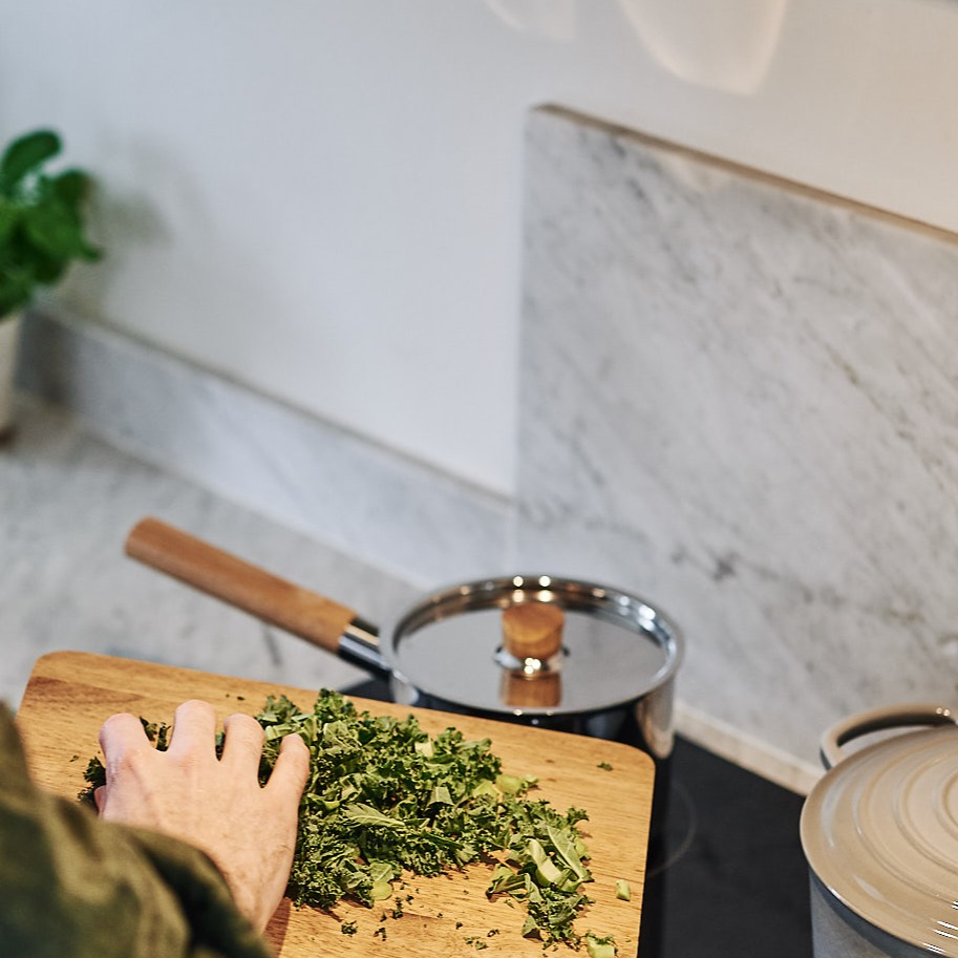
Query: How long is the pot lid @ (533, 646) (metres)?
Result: The estimated length of the pot lid @ (533, 646) is 0.17 m.
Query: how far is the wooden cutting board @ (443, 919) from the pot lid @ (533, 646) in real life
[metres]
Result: The segment joining the pot lid @ (533, 646) and the wooden cutting board @ (443, 919) has a length of 0.30 m.
